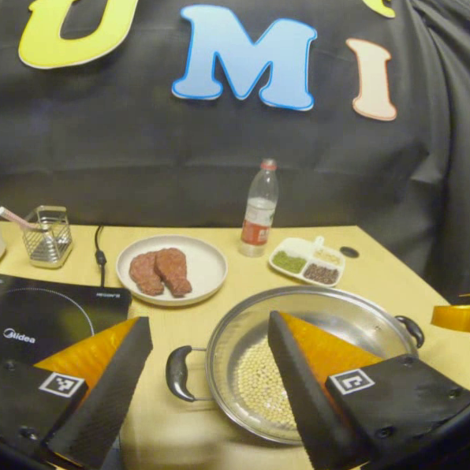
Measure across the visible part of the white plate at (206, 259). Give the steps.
Physical span ≈ 21.9 cm
Edge pixels: (116, 270), (226, 270)
Span in the image = 226 - 116 = 110 px
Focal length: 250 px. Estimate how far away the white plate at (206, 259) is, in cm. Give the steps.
Distance = focal length * physical span / span in the image = 250 * 21.9 / 110 = 49.8 cm
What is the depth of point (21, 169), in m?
0.538
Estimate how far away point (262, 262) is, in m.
0.540
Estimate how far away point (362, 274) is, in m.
0.478
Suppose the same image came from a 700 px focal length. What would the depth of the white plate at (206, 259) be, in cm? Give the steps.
Distance = focal length * physical span / span in the image = 700 * 21.9 / 110 = 139.4 cm
